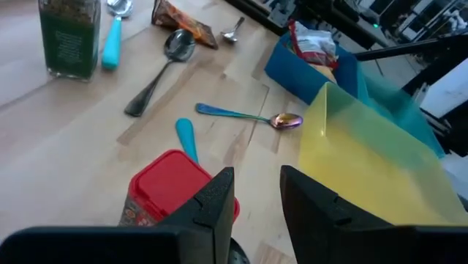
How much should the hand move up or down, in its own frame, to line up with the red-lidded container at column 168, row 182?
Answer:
Down: 2.4 centimetres.
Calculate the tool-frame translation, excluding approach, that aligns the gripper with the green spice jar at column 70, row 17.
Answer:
Left: 15.9 centimetres, then up: 8.2 centimetres.
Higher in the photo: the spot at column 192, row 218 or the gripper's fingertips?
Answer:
The gripper's fingertips.
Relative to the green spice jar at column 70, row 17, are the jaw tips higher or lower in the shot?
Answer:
Lower.
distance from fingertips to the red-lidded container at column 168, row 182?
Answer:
~6.6 centimetres.
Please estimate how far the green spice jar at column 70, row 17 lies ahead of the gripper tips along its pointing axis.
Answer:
~13.7 centimetres.
